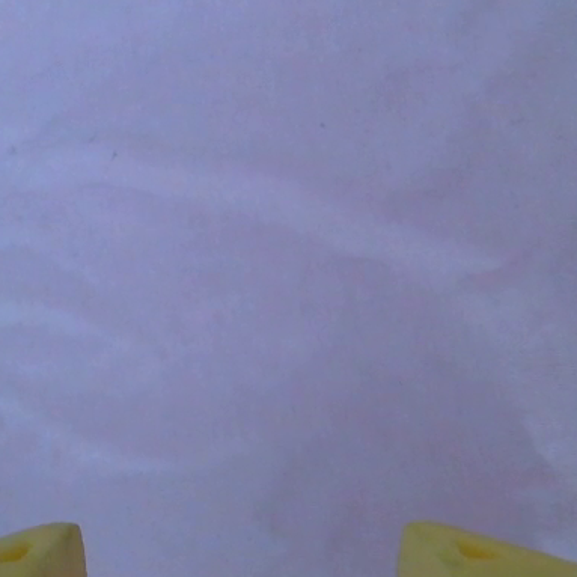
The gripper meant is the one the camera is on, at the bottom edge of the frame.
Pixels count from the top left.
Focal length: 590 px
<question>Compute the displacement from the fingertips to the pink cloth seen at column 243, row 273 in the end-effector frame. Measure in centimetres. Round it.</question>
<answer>right by 0 centimeters, up by 0 centimeters and forward by 11 centimeters</answer>
